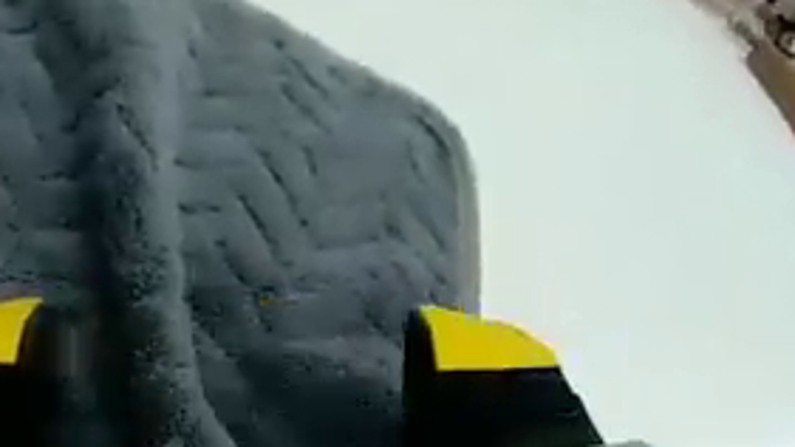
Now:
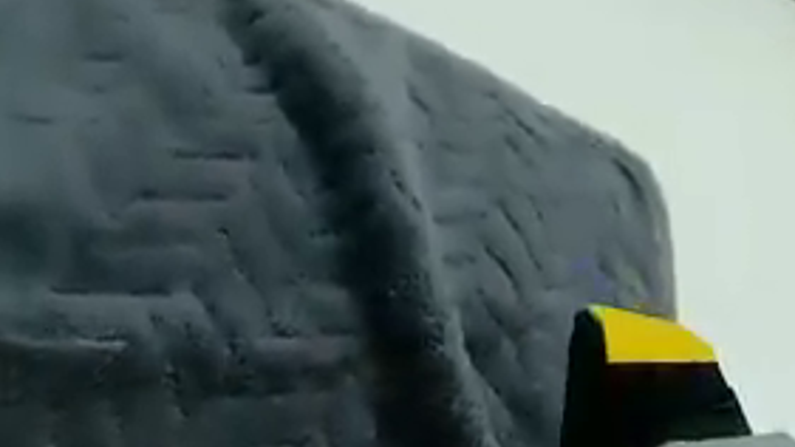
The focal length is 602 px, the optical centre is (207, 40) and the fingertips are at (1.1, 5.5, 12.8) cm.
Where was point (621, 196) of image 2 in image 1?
[420, 154]
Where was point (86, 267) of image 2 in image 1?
out of view
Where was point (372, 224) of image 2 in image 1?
[100, 166]
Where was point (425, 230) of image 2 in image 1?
[155, 172]
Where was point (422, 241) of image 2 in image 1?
[147, 183]
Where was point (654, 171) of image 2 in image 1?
[460, 130]
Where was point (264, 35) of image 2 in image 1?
out of view
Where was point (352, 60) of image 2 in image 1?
[117, 4]
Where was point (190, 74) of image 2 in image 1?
out of view
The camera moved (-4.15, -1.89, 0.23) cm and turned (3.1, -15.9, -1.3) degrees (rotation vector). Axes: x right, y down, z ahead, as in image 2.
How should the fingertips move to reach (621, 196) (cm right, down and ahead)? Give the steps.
Match in image 1: (420, 154)
Lens distortion: too large to triangulate
Depth by eye ≈ 19.0 cm
Right of the camera ≈ 16.2 cm
Down from the camera ≈ 6.1 cm
From the fingertips = (right, down, depth) - fingertips = (16.2, 6.1, 19.0) - (1.1, 5.5, 12.8) = (15.1, 0.6, 6.2) cm
Between the fingers? no
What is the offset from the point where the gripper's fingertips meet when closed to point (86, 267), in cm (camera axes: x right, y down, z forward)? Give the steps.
Match in image 1: out of view, so can't triangulate
Depth by eye ≈ 14.2 cm
Right of the camera ≈ -3.1 cm
Down from the camera ≈ 5.7 cm
From the fingertips = (right, down, depth) - fingertips = (-3.1, 5.7, 14.2) - (1.1, 5.5, 12.8) = (-4.2, 0.2, 1.4) cm
Between the fingers? maybe
